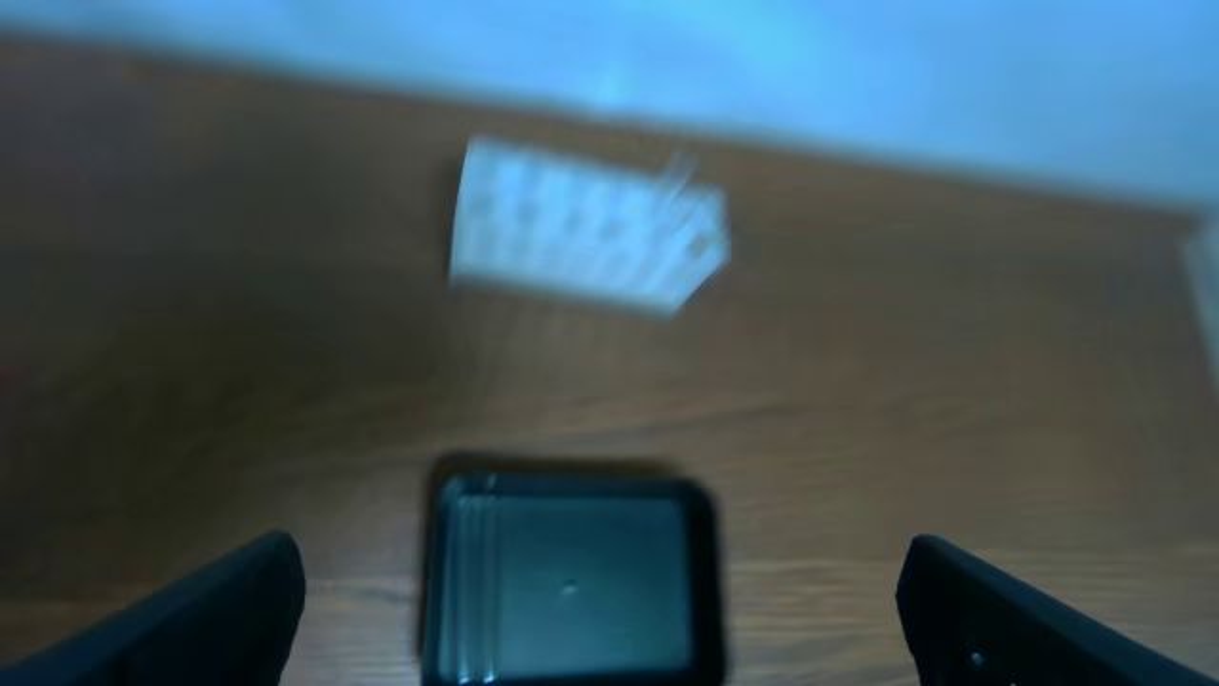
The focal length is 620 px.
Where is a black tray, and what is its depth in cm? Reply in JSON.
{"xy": [574, 559], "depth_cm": 40.9}
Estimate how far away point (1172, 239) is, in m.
0.703
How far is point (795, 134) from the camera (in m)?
0.595
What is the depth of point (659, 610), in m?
0.411
